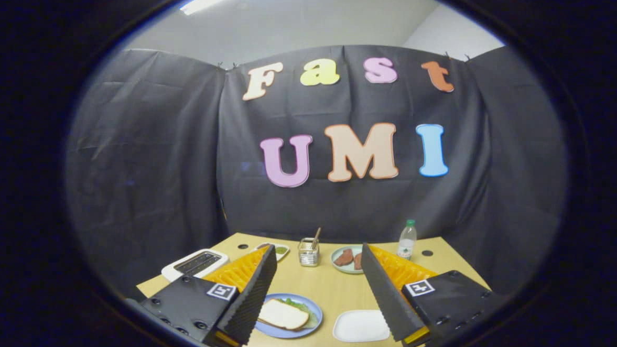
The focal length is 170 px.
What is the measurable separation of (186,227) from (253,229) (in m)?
0.431

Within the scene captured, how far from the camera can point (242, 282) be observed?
7.7 centimetres

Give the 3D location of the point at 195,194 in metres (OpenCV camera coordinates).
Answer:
(-0.676, 0.130, 0.857)

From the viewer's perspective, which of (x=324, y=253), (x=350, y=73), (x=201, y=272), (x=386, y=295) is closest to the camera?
(x=386, y=295)

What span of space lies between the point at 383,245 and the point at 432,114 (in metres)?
0.845

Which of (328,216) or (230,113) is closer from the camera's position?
(328,216)

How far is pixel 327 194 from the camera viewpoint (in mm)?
878

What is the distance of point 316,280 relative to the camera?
49.9 cm

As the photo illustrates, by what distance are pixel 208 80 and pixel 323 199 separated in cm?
123.9

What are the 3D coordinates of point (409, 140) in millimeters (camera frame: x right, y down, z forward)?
(510, -202, 755)

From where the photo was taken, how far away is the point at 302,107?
2.936 feet

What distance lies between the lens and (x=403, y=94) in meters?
0.746

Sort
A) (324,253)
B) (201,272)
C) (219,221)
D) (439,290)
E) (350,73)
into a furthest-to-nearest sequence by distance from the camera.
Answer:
(219,221) > (350,73) > (324,253) > (201,272) > (439,290)

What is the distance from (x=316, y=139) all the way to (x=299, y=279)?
2.432 ft

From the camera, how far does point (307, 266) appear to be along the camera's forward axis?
0.593 m

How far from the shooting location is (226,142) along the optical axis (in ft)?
3.394

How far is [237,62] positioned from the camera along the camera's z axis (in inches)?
40.67

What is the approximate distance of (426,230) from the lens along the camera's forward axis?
718mm

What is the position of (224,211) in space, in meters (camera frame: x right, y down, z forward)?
(-0.571, 0.283, 1.033)

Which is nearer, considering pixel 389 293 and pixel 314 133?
pixel 389 293

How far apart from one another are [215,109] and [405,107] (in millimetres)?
1213

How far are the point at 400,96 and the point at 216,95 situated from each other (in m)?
1.213

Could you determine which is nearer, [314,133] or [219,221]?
[314,133]
